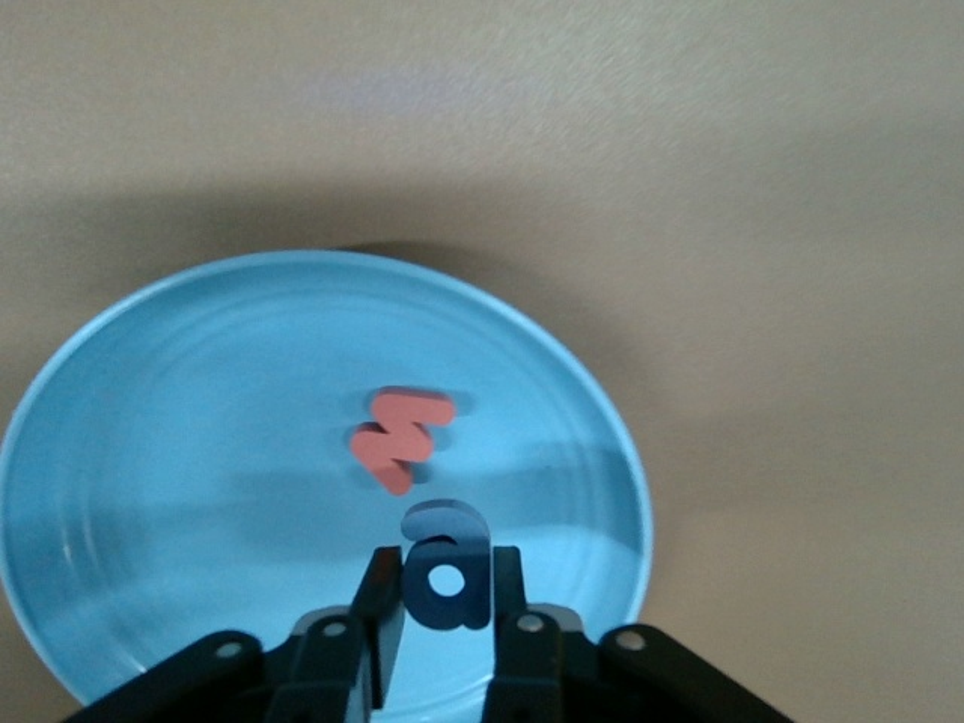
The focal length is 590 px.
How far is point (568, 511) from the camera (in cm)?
19.2
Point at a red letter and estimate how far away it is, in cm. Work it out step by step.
Position in the image: (401, 437)
Opposite edges: (372, 475), (424, 390)
Span in pixels = √((424 − 372)² + (475 − 390)²) = 100 px
Physical span ≈ 3.1 cm
Depth = focal length × physical span / span in pixels = 590 × 3.1 / 100 = 18.3 cm
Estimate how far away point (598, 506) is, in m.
0.188
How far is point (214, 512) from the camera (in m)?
0.188
